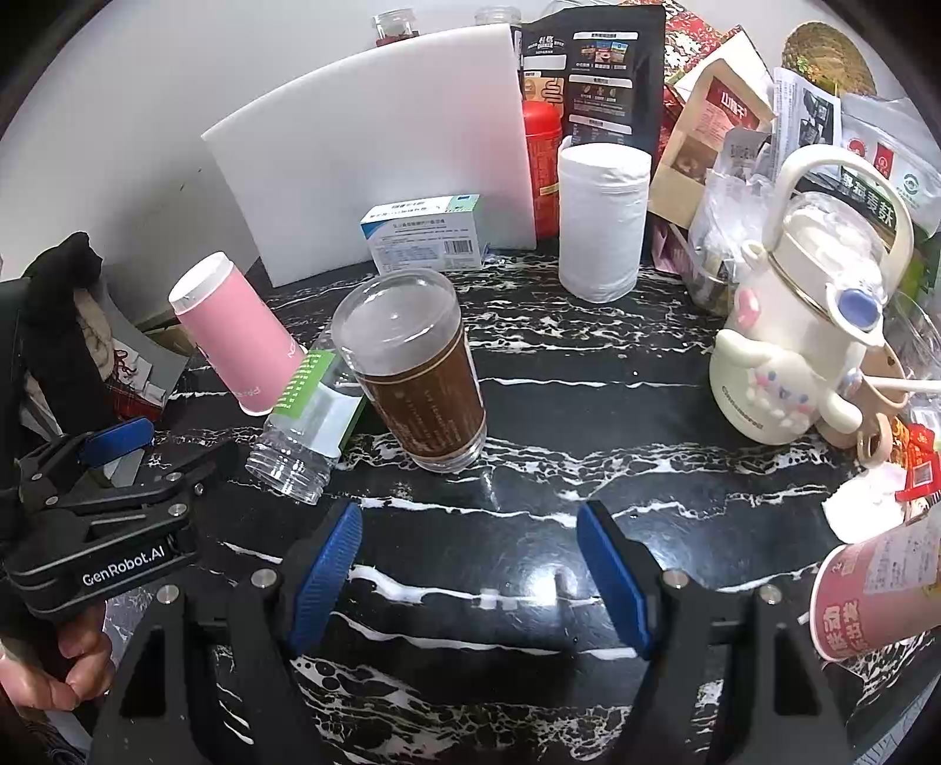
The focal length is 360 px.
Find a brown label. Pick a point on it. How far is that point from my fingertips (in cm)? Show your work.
Where the fingertips would meet: at (471, 506), depth ~ 12.9 cm
Brown label: at (433, 407), depth ~ 17.7 cm
Forward = object depth - fingertip depth = 17.7 - 12.9 = 4.8 cm
Right of the fingertips ~ -1.8 cm
Down from the fingertips ~ -3.6 cm
Total distance = sqrt(forward**2 + right**2 + down**2) = sqrt(4.8**2 + (-1.8)**2 + (-3.6)**2) = 6.3 cm
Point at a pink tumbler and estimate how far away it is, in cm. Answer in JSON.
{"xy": [223, 314], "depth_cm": 22.6}
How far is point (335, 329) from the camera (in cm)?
15.5
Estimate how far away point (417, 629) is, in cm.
18.3
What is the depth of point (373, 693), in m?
0.160
